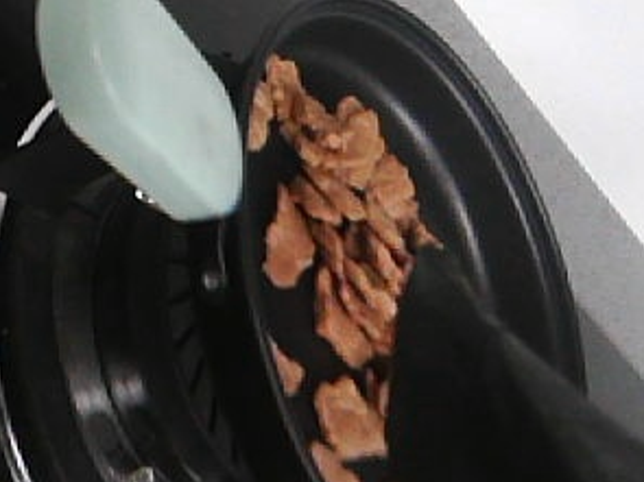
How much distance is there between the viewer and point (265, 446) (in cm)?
23.9

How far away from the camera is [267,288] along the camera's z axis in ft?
0.885

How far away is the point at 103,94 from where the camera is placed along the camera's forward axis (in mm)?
160

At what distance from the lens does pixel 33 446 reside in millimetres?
267

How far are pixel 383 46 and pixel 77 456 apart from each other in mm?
148

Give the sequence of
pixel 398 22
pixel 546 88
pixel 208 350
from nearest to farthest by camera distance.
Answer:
pixel 208 350
pixel 398 22
pixel 546 88

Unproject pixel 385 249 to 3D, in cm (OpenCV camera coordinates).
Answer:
(1.7, 0.2, 29.0)

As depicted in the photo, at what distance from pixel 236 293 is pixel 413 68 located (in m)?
0.131

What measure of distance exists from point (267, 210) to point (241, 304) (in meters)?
0.050

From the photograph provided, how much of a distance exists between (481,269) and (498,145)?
4.2cm

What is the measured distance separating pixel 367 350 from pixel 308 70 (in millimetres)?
82

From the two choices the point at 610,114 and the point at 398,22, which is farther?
the point at 610,114

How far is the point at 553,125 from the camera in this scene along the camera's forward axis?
24.73 inches

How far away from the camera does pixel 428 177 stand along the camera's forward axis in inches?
14.01

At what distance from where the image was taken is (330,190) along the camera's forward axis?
28.6cm

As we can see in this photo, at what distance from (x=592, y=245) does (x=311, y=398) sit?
39.5cm

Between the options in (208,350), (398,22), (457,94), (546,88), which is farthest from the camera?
(546,88)

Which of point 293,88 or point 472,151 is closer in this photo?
point 293,88

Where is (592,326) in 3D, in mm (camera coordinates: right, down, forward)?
(144, 44, 604)

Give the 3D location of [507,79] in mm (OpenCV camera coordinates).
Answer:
(102, -89, 596)

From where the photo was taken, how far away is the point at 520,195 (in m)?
0.364

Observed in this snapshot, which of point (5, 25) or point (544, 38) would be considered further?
point (544, 38)

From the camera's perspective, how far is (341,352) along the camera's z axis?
0.932ft
